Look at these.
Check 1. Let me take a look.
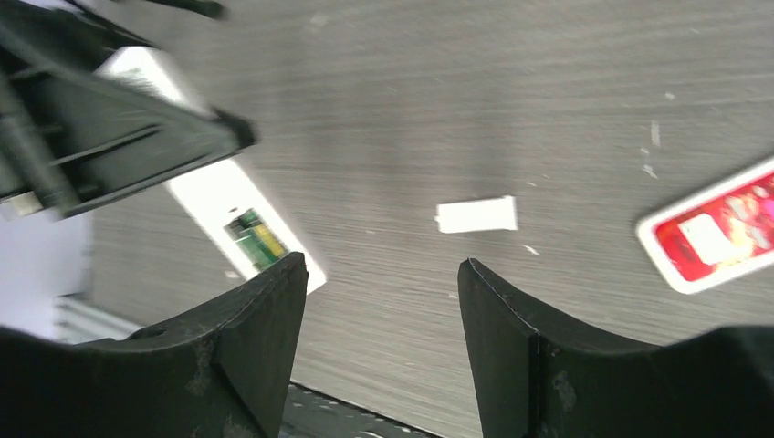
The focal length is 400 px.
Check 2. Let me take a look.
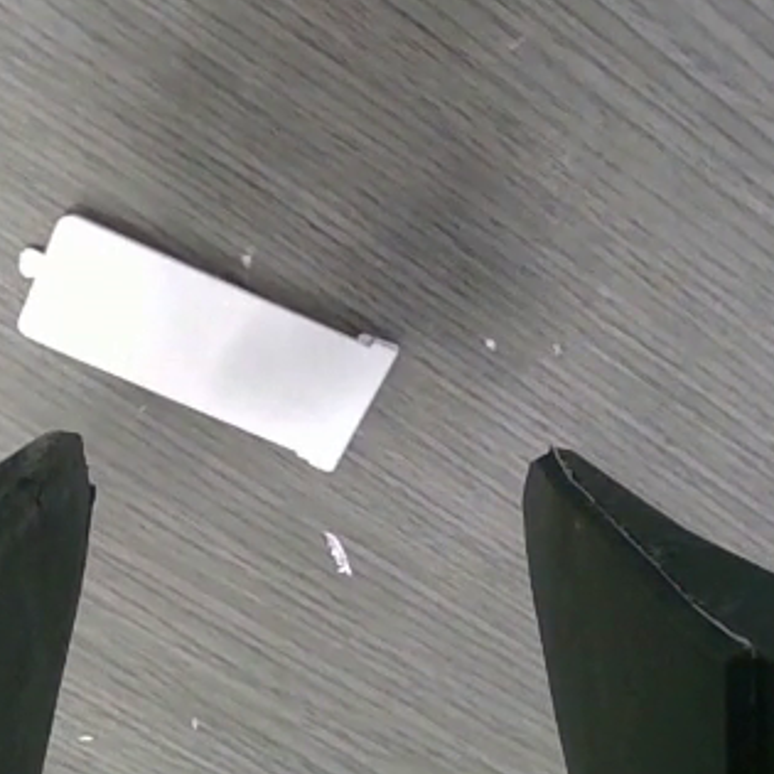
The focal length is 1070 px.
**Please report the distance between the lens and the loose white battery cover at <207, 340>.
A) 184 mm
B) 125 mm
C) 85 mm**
A) 184 mm

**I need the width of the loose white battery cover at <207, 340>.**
24 mm.

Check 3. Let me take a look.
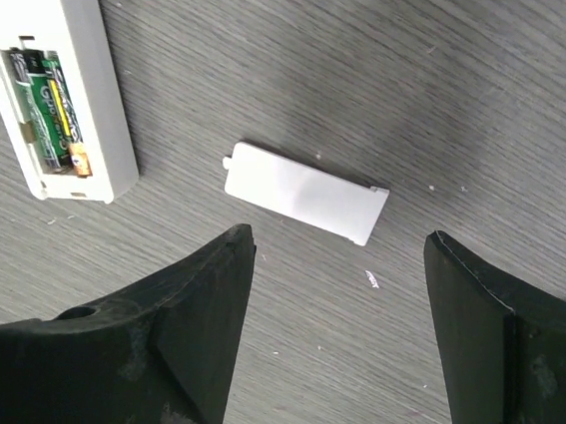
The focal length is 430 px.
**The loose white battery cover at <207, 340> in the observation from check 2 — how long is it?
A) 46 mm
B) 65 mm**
B) 65 mm

